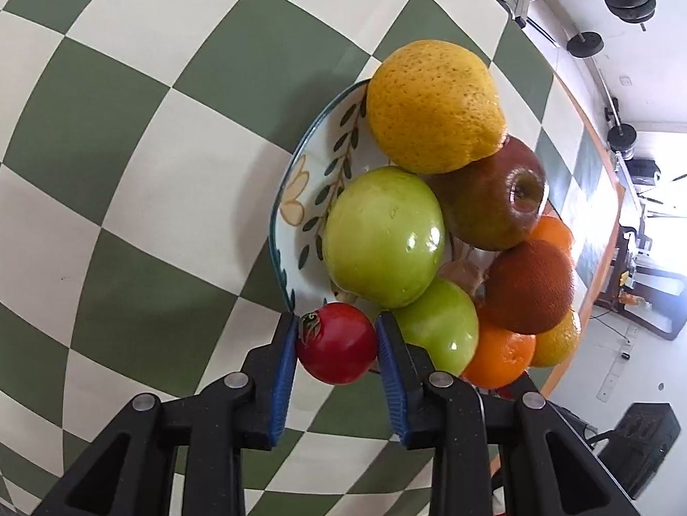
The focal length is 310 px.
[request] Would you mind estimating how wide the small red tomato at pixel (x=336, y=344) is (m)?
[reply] ~0.031 m.
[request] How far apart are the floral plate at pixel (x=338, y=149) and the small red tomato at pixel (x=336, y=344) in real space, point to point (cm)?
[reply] ~9.0 cm.
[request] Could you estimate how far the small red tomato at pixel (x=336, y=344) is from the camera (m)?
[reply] ~0.111 m.
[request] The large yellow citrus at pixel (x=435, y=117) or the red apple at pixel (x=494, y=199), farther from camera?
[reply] The red apple.
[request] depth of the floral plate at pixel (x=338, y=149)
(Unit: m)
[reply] ~0.147 m.
